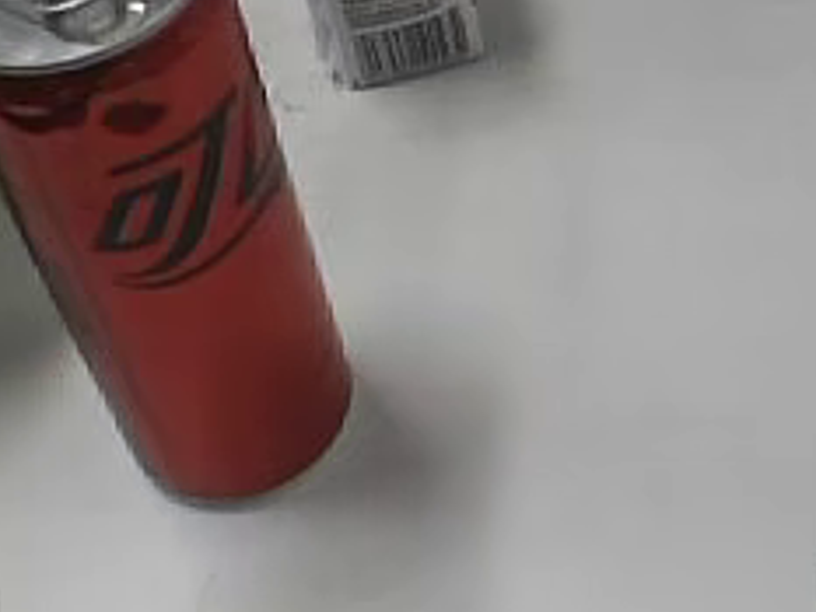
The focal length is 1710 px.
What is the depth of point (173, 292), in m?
0.338
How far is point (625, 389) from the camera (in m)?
0.396
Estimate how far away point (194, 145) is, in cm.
31.5
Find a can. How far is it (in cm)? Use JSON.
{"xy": [89, 40], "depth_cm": 29.8}
